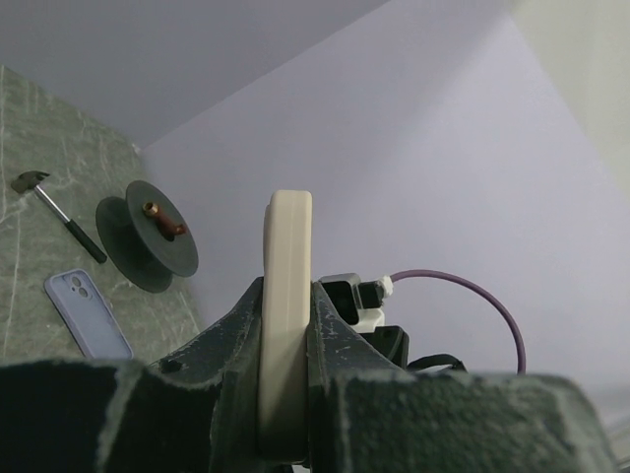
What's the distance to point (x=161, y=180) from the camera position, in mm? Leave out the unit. 1012
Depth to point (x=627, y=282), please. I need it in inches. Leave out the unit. 32.0
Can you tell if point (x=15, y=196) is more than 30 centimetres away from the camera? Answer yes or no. Yes
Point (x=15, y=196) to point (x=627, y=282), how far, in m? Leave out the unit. 1.043
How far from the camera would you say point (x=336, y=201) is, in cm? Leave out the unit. 92.0
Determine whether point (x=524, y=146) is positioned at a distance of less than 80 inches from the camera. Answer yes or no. Yes
